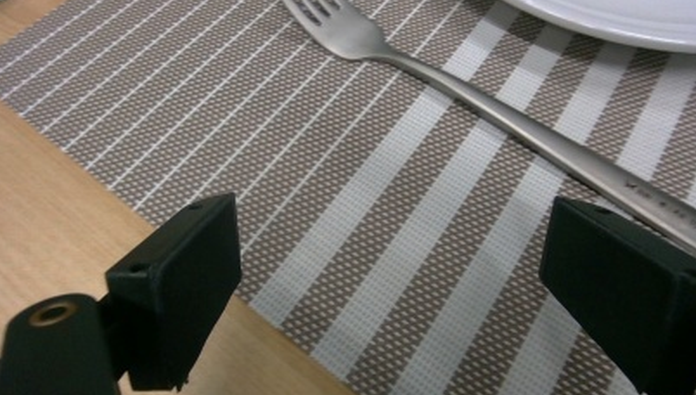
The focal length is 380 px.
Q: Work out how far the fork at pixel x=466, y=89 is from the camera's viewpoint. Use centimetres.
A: 13.0 centimetres
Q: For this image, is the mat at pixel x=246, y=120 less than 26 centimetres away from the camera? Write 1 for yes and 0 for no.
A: 1
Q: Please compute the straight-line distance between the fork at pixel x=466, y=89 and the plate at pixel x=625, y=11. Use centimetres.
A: 7.7 centimetres
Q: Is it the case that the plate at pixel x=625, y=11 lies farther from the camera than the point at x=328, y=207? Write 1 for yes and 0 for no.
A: 1
